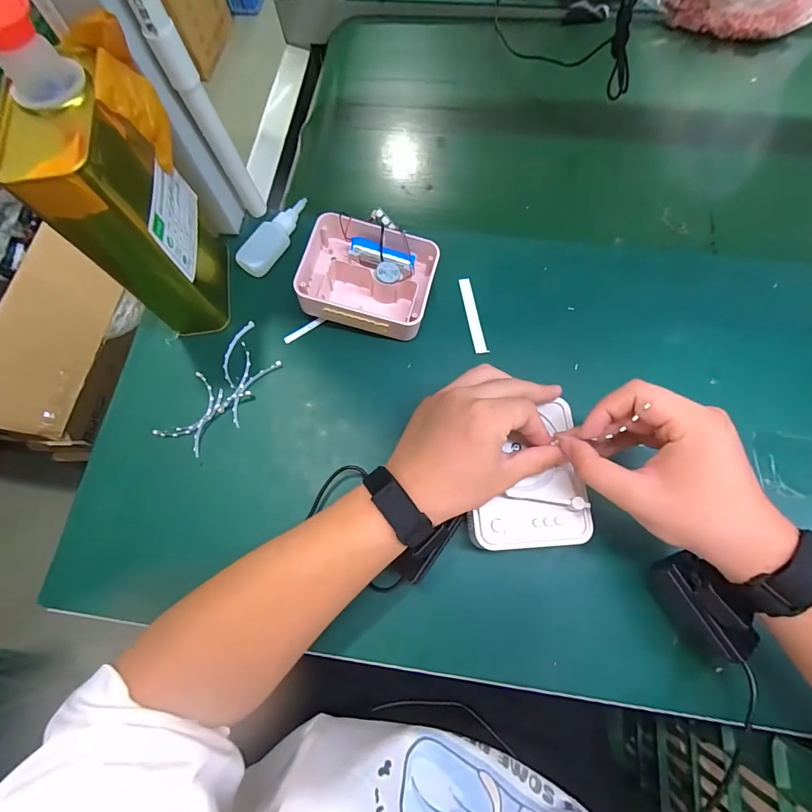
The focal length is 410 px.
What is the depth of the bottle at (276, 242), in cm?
45.4
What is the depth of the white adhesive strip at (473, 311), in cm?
43.6
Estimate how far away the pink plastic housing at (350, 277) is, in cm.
41.9
